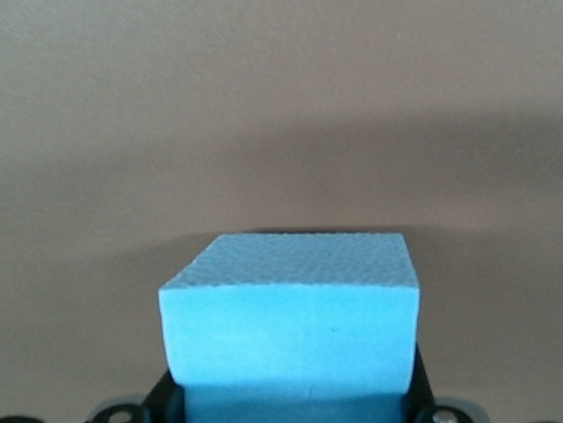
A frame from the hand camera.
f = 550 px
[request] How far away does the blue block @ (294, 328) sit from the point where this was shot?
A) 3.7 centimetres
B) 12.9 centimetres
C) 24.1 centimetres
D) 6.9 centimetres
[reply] B) 12.9 centimetres
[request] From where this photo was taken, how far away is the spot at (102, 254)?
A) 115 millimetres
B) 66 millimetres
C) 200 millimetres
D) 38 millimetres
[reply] C) 200 millimetres
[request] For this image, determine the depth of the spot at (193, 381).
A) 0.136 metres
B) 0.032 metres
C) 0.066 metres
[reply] A) 0.136 metres
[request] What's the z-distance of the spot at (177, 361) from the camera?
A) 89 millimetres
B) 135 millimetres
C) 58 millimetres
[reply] B) 135 millimetres
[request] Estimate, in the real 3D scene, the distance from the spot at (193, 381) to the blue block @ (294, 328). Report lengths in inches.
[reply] 1.1 inches
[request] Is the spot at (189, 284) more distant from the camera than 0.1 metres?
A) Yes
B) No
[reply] A) Yes
